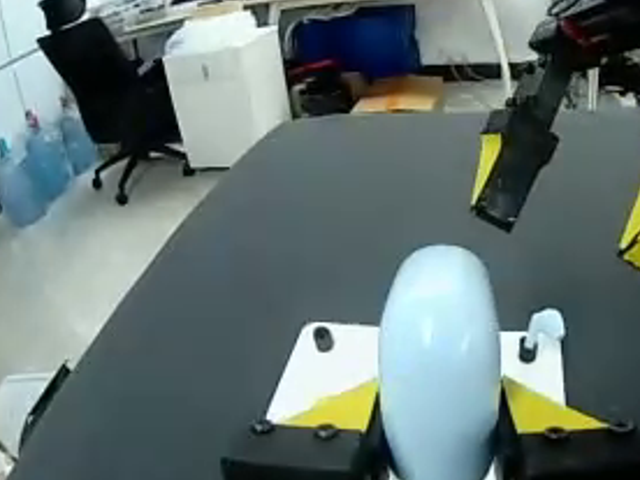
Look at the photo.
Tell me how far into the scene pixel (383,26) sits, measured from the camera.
That's 2.50 m.
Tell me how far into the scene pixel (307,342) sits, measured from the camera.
That's 0.30 m.
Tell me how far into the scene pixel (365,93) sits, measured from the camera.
That's 2.56 m.
